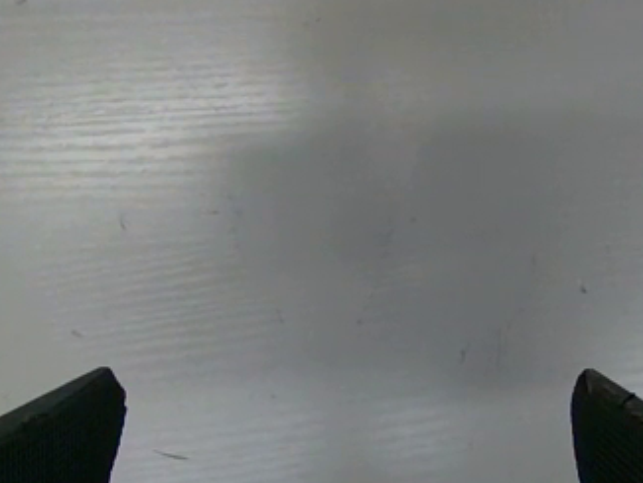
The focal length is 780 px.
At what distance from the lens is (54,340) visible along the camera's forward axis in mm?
283

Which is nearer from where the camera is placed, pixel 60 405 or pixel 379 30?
pixel 60 405

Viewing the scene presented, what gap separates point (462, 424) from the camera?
289 millimetres

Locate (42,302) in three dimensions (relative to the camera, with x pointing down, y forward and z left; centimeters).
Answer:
(2.2, 28.1, 9.9)

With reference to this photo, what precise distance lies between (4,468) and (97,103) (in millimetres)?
185

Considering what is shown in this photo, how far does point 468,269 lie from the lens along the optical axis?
278 millimetres

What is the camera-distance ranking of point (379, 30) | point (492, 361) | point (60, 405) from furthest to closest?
1. point (492, 361)
2. point (379, 30)
3. point (60, 405)

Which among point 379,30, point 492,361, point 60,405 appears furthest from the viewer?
point 492,361

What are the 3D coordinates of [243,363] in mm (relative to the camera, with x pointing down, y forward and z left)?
(45, 285, 28)

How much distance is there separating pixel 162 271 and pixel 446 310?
0.10 m

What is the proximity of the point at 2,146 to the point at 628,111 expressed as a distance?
21.5 centimetres

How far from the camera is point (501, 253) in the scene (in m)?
0.28

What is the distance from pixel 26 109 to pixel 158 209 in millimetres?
54

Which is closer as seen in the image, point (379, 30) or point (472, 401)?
point (379, 30)

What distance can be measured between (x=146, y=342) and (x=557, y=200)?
0.16 m

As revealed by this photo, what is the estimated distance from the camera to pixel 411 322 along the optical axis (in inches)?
11.09

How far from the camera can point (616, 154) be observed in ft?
0.89

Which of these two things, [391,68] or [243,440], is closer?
[391,68]

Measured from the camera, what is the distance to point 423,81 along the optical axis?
0.27 meters

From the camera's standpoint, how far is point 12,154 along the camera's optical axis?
271 mm

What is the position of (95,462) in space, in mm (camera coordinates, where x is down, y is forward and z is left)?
(38, 135, 39)

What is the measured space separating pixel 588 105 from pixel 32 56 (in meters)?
0.19

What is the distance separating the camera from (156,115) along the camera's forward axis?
0.27 m
